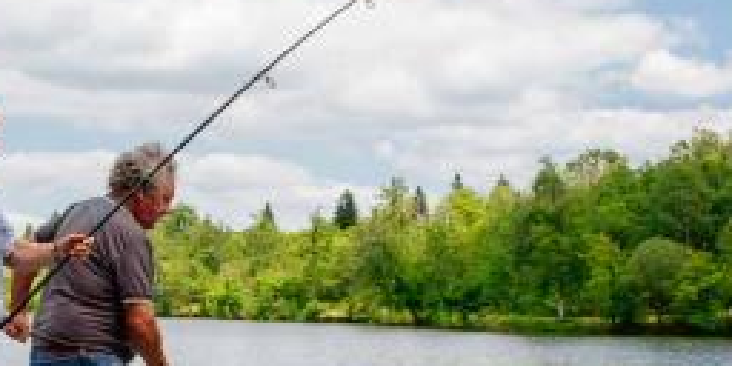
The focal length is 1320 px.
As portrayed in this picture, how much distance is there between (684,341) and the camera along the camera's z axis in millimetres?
77365

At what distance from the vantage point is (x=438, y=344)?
74.5 meters

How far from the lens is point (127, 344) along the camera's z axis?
19.8 ft

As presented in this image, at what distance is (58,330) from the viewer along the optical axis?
5.90 m

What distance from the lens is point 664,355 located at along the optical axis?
60.3 meters

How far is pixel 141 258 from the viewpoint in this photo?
19.6ft

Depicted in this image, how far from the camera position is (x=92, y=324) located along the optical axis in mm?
5925

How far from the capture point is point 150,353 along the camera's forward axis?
5907 mm

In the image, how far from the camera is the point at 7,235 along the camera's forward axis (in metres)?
5.88
